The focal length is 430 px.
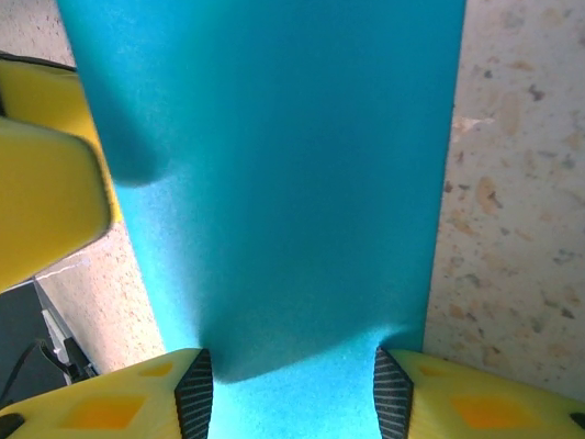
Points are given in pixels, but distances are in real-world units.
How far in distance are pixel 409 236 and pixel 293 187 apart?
24mm

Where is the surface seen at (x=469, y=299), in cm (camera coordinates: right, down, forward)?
(3.1, 1.4, 7.6)

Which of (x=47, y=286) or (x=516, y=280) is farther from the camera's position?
(x=47, y=286)

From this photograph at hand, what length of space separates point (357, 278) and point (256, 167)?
1.19 inches

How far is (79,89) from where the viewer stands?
0.360 feet

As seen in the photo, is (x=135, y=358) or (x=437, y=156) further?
(x=135, y=358)

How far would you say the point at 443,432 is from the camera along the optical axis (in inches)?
2.28

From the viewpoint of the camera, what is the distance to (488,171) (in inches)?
2.58

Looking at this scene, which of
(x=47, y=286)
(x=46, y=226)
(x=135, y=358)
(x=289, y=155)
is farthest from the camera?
(x=47, y=286)

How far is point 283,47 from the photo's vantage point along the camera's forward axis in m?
0.074

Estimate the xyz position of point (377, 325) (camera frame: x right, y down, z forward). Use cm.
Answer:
(1.8, 2.2, 9.0)

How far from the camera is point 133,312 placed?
257 millimetres

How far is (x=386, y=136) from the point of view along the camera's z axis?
0.074m

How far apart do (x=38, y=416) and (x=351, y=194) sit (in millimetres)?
61

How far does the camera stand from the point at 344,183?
81 millimetres

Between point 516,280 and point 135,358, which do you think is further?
point 135,358

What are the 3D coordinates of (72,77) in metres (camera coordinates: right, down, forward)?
(-0.058, -0.038, 0.112)

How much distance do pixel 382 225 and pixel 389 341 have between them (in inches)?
1.03

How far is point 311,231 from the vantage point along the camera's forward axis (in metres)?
0.087

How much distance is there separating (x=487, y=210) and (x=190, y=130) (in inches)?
2.20

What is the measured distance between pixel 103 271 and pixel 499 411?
0.879 ft

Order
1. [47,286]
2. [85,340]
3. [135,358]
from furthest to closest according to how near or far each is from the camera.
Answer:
[47,286] > [85,340] > [135,358]

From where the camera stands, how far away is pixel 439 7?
62mm
